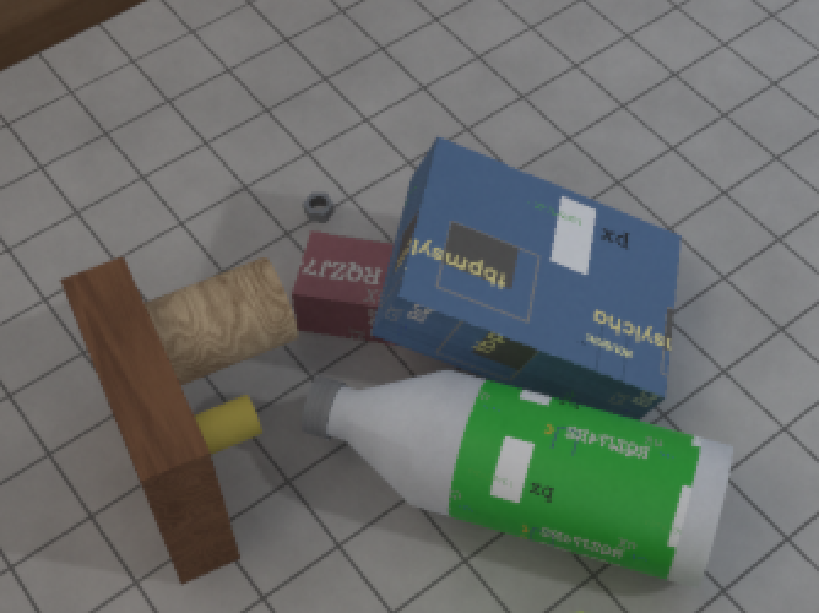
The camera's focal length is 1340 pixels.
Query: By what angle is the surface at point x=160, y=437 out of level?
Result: 0 deg
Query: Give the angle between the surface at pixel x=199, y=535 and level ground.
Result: 90 deg
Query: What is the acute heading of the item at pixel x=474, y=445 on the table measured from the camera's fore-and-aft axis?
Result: 70 deg
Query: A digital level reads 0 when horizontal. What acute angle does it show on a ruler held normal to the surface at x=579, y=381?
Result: 0 deg
